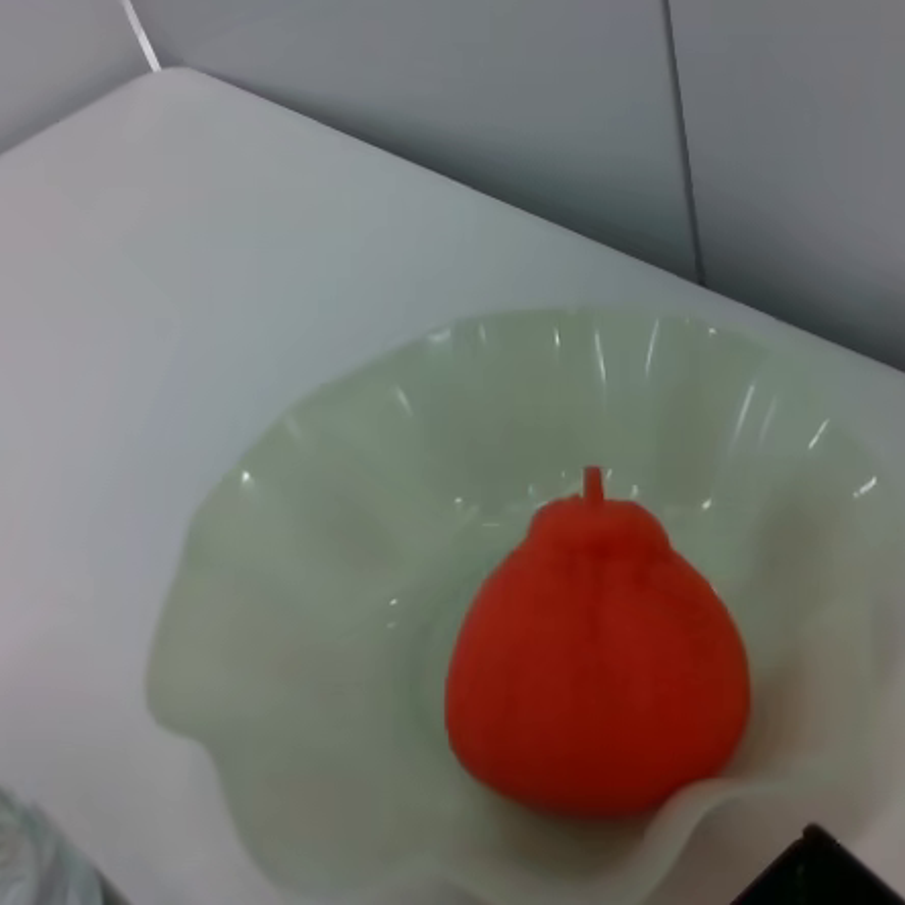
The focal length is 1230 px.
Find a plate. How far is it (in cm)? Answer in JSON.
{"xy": [341, 553], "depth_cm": 41.9}
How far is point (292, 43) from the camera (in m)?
0.67
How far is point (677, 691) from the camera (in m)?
0.32
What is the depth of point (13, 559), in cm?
47.6
